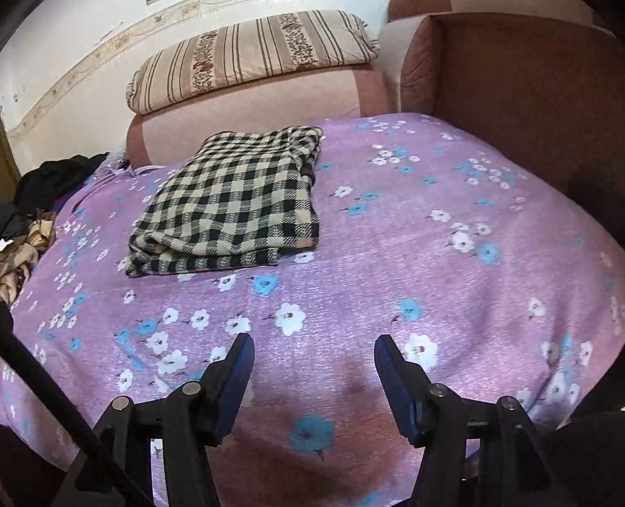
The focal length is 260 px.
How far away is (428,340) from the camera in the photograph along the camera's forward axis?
0.498 feet

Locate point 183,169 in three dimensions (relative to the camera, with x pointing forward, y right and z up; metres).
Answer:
(0.324, -0.185, 0.125)

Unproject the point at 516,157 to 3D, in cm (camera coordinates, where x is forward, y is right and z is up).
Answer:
(41.2, 45.7, 22.7)

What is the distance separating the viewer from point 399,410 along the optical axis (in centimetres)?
7.4

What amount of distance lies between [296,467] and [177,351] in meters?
0.12

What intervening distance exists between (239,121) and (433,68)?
0.61m

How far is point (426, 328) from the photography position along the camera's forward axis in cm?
15.9

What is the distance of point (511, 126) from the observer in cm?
40.0

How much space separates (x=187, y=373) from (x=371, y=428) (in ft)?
0.43

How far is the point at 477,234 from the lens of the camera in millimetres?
219

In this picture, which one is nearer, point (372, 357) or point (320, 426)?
point (320, 426)

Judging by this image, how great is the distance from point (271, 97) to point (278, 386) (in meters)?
0.70

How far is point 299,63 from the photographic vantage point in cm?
56.1

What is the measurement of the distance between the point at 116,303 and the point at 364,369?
266 millimetres

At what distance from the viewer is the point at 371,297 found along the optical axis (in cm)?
18.9

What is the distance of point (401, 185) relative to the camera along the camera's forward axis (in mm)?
319

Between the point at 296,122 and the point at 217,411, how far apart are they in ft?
2.36

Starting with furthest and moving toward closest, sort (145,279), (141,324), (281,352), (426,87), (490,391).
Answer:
(426,87) > (145,279) > (141,324) > (281,352) > (490,391)

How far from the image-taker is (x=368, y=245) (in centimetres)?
23.6

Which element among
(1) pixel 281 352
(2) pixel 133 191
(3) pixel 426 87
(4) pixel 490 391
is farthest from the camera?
(3) pixel 426 87

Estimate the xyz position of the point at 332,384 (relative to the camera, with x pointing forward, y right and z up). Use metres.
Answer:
(0.143, 0.012, -0.080)

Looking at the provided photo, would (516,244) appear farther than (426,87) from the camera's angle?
No

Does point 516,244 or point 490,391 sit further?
point 516,244
